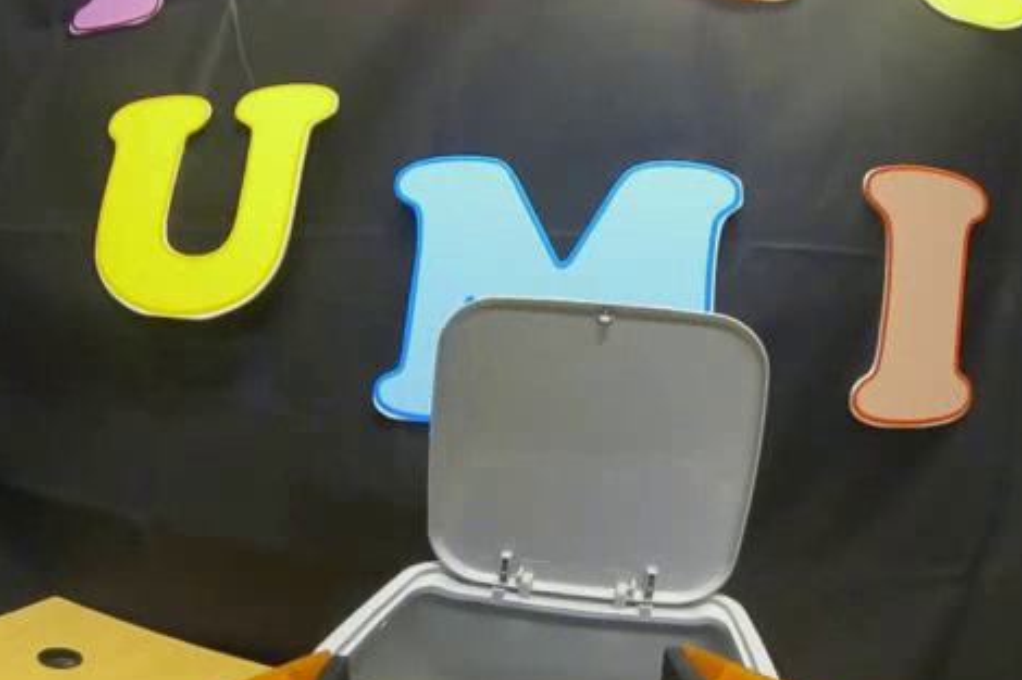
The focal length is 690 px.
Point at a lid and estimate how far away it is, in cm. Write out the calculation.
Location: (599, 396)
Edge pixels: (430, 432), (755, 466)
Span in the image = √((755 - 430)² + (466 - 432)²) = 327 px
Actual span ≈ 19.4 cm
Distance = focal length · actual span / span in the image = 690 · 19.4 / 327 = 40.9 cm
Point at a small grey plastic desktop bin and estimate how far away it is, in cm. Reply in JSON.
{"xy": [590, 489], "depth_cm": 40.3}
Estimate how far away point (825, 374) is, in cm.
62.1
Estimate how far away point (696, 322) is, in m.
0.38
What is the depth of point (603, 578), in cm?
41.0
